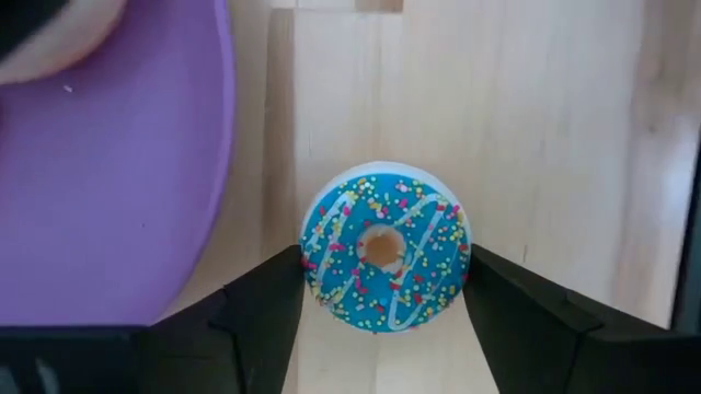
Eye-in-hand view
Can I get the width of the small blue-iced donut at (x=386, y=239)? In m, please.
about 0.044 m
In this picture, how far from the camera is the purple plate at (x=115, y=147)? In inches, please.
about 4.4 in
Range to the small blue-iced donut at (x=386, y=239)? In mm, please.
about 93 mm
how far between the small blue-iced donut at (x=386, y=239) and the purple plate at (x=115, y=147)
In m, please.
about 0.091 m
